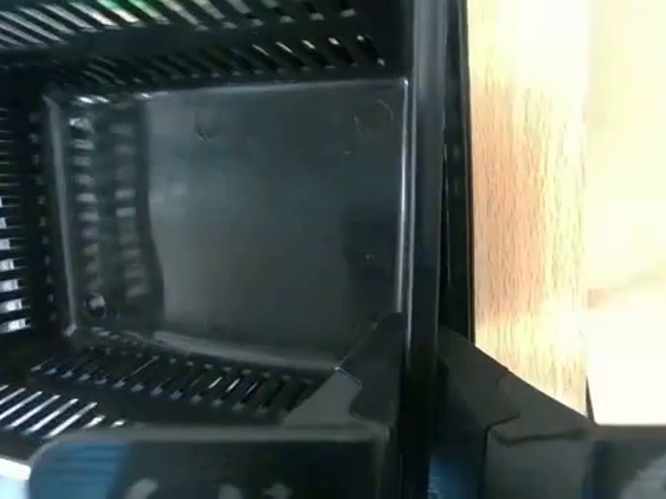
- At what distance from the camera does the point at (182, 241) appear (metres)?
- 0.257 metres
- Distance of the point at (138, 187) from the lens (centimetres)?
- 26.6 centimetres
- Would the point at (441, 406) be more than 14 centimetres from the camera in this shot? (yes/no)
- No
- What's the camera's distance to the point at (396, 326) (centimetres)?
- 9.5 centimetres
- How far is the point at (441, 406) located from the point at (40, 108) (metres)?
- 0.305 metres
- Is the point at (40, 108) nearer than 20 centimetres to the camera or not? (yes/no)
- No
